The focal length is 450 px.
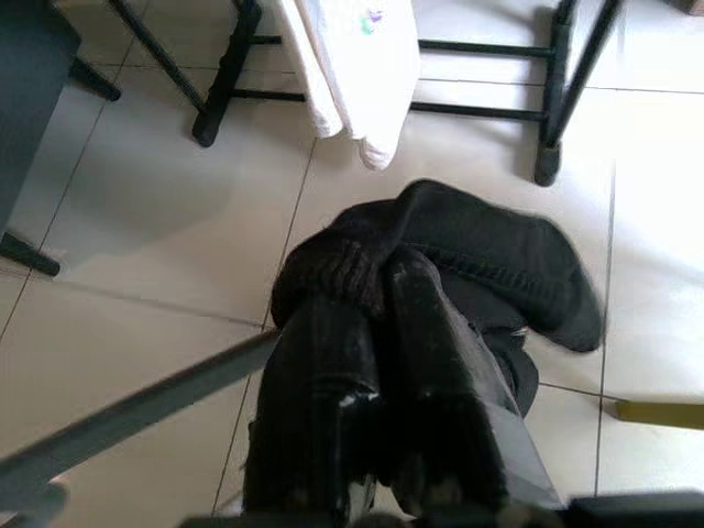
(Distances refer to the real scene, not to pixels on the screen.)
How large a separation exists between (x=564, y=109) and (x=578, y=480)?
0.513 meters

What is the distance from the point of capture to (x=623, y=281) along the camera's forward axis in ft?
2.065

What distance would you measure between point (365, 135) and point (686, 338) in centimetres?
51.1

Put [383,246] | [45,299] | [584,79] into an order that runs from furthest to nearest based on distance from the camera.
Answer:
[45,299], [584,79], [383,246]

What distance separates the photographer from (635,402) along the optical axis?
0.585 m

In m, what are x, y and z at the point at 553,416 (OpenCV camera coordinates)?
(0.280, 0.213, 0.605)

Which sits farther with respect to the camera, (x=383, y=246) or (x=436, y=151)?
(x=436, y=151)

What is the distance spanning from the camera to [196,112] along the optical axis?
0.897m

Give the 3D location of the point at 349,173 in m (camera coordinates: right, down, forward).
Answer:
(-0.002, -0.153, 0.773)

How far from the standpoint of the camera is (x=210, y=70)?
0.923 meters

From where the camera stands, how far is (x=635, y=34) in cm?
74.1

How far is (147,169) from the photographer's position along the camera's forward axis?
87.9 cm

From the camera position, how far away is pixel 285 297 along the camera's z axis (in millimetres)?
73

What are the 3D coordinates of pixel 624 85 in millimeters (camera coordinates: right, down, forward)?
(448, -288, 717)

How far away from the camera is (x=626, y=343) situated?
0.607 meters

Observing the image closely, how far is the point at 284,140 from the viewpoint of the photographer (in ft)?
2.722

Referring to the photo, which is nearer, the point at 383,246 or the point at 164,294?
the point at 383,246

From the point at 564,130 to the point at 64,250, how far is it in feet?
3.040

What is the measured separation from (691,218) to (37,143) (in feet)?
3.447

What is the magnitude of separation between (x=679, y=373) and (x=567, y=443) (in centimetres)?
17.5

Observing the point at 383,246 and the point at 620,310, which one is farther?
the point at 620,310

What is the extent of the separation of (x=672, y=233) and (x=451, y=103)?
0.397 meters

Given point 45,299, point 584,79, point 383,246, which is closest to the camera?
point 383,246
